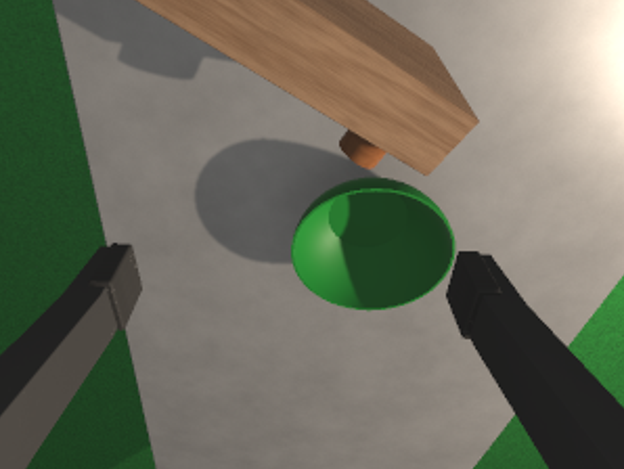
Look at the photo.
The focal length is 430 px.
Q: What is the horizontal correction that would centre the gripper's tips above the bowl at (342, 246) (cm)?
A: 14.8
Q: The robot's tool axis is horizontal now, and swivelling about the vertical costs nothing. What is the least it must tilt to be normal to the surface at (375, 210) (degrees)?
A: 90
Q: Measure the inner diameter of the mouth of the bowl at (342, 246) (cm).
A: 12.5
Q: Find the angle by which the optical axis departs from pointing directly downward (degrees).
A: 39
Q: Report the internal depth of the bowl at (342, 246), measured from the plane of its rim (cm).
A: 5.2
